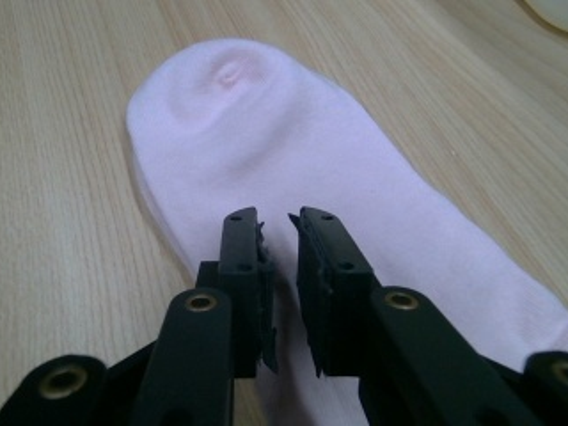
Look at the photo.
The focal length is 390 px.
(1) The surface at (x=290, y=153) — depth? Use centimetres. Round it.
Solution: 12 cm.
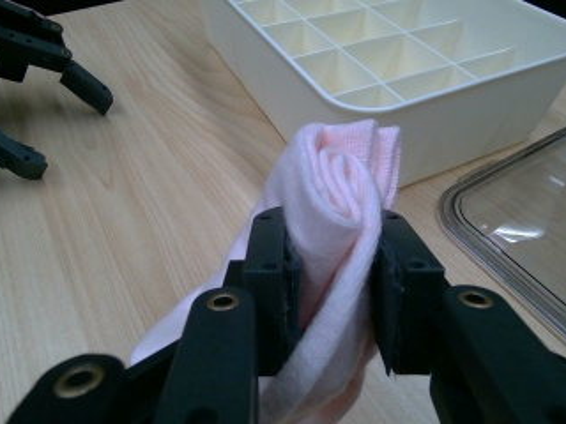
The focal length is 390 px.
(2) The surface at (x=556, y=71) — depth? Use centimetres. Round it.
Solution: 23 cm.
